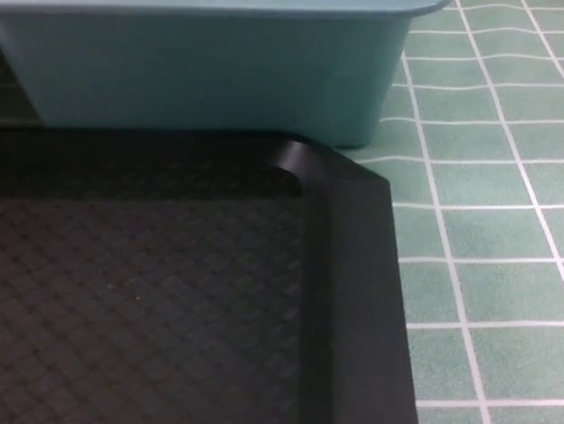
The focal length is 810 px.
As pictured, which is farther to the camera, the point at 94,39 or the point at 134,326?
the point at 94,39

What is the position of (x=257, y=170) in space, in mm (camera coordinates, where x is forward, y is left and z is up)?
(403, 12, 21)

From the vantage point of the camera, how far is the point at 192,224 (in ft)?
1.222

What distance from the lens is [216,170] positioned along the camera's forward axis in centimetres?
40.5

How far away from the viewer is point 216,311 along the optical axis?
326 millimetres

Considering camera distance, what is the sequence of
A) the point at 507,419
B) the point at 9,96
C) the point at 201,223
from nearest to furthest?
the point at 507,419 → the point at 201,223 → the point at 9,96

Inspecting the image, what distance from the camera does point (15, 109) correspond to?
1.503ft

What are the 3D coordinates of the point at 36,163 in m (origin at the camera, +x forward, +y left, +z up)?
(0.411, 0.118, 0.023)

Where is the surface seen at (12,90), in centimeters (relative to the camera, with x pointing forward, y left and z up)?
(47.4, 14.9, 6.7)

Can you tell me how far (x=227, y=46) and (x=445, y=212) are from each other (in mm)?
127

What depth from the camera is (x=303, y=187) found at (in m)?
0.391

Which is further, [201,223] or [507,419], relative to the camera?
[201,223]

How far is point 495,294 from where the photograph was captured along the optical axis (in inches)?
13.18

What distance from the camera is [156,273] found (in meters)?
0.345

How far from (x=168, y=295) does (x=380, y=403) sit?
116mm

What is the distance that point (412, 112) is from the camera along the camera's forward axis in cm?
45.6

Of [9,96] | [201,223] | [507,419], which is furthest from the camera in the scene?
[9,96]

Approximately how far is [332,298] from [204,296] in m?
0.065

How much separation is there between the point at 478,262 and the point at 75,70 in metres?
0.207

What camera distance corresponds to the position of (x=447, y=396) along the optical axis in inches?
11.49

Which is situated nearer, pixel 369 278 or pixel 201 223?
pixel 369 278
